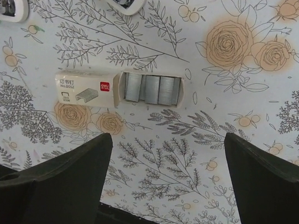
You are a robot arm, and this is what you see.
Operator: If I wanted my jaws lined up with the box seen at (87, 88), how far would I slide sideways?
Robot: Left: 7.4 centimetres
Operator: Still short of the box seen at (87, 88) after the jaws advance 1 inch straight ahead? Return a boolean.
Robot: True
